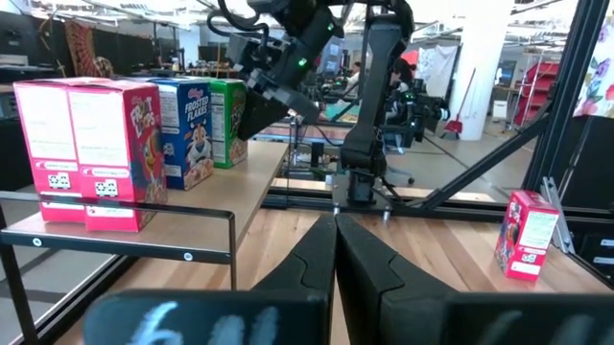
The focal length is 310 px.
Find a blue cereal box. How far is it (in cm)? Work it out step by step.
Location: (184, 92)
Edge pixels: (177, 78), (196, 183)
Span in the image = sqrt((196 - 177)**2 + (183 - 78)**2) = 107 px
Physical span ~ 12.4 cm
Depth = focal length * physical span / span in the image = 310 * 12.4 / 107 = 35.9 cm
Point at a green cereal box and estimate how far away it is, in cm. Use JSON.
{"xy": [226, 89], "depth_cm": 39.4}
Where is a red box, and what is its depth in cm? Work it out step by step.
Location: (531, 216)
Edge pixels: (513, 277), (538, 193)
Span in the image = sqrt((538 - 513)**2 + (277 - 193)**2) = 88 px
Physical span ~ 13.6 cm
Depth = focal length * physical span / span in the image = 310 * 13.6 / 88 = 47.9 cm
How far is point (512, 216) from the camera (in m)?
0.497
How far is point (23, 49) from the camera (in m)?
3.253
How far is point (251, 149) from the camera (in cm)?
55.8
